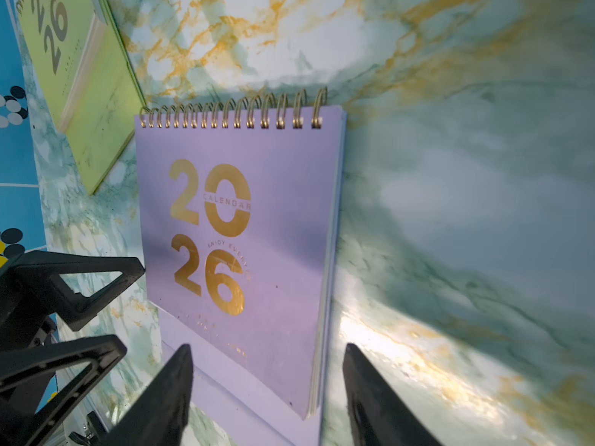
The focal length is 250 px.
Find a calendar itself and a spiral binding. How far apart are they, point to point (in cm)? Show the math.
Calendar itself: pixel (240, 165), depth ~ 12.9 cm
Spiral binding: pixel (252, 103), depth ~ 12.6 cm
Gap in the image plane ~ 2.9 cm
Depth gap = 12.9 - 12.6 = 0.3 cm
Straight-line distance = sqrt(gap in the image plane**2 + depth gap**2) = sqrt(2.9**2 + 0.3**2) = 2.9 cm
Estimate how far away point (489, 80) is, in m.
0.08
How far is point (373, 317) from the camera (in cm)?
11.2
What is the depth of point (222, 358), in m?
0.18
